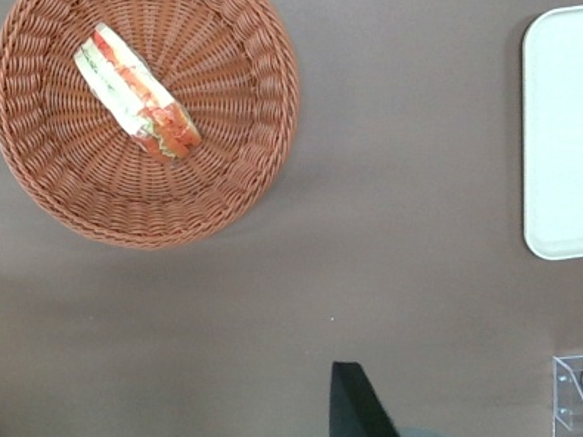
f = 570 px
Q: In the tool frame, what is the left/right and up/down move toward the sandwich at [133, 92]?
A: It's 50 mm left and 78 mm up in the gripper's frame.
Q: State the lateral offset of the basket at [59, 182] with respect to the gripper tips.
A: My estimate is 138 mm left.
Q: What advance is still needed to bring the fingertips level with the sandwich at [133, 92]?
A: 343 mm along the approach axis.
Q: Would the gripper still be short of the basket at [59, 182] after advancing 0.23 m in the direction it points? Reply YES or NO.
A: YES
